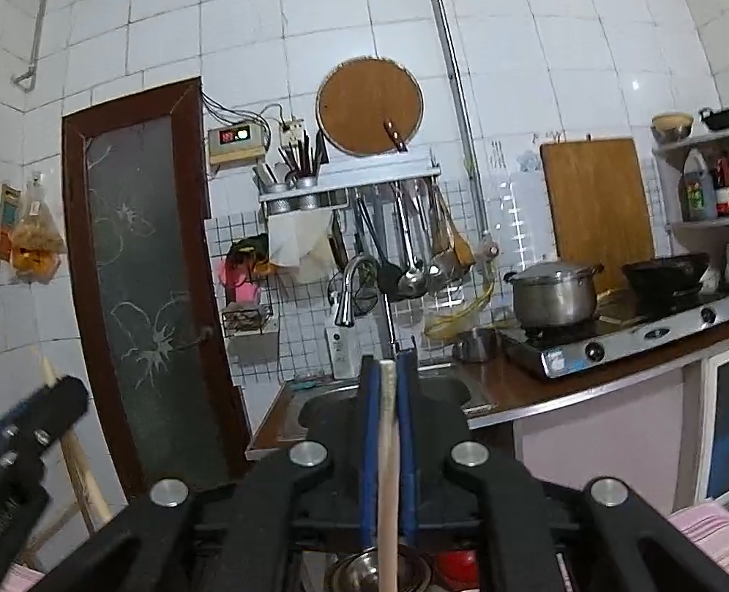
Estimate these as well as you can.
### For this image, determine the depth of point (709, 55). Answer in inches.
About 56.5 inches from the camera.

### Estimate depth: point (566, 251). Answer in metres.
Close to 1.489 metres.

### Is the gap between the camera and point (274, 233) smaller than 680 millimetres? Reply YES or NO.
NO

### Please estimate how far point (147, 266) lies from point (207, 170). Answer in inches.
Just about 16.6 inches.

